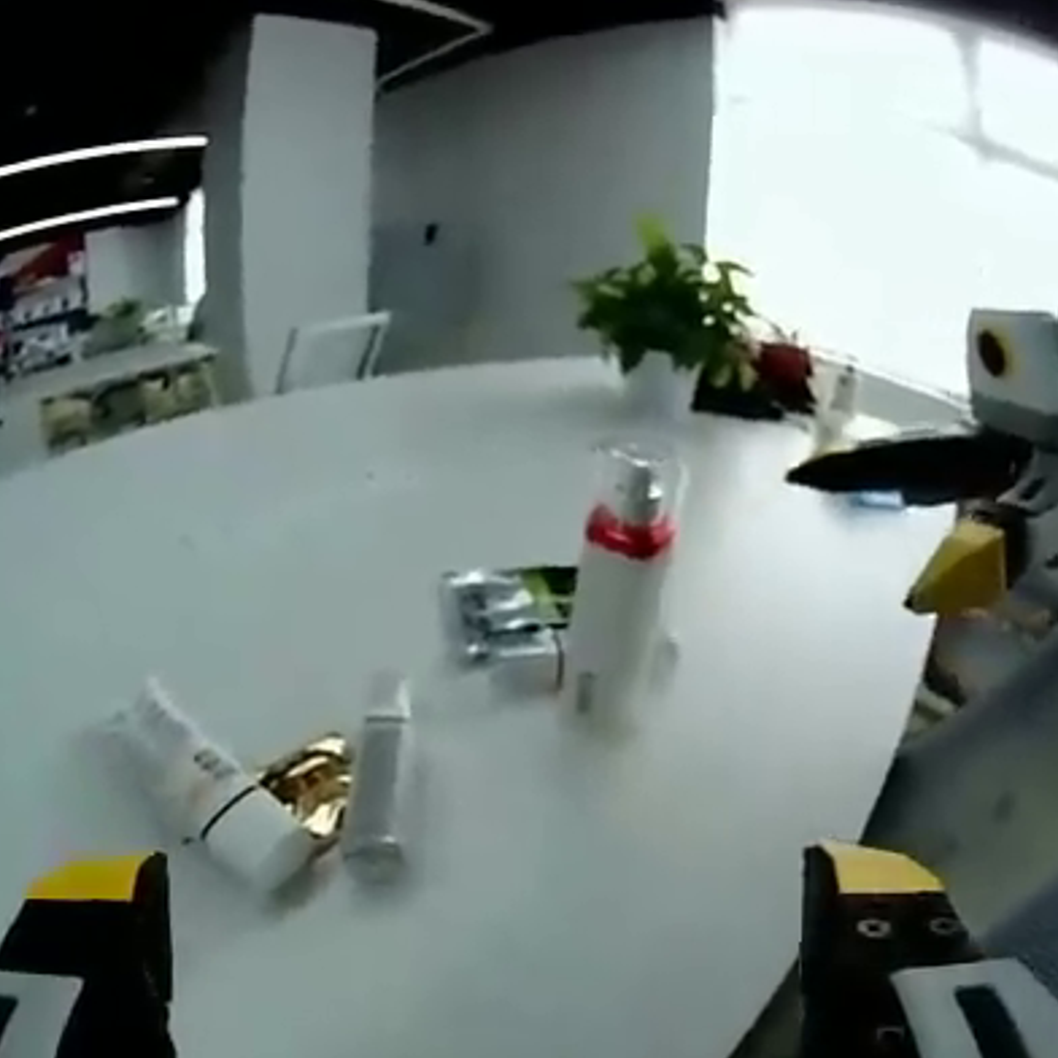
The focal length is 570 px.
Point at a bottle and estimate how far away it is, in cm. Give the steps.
Position in the image: (611, 638)
Edge pixels: (579, 579), (661, 594)
Size in the image = √((661 − 579)² + (594 − 579)²) = 83 px
True size ≈ 4.1 cm
Distance from the camera = focal length × true size ÷ size in the image = 570 × 4.1 ÷ 83 = 28.2 cm
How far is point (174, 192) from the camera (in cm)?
367.2
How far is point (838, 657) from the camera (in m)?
0.384
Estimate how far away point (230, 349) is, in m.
2.397
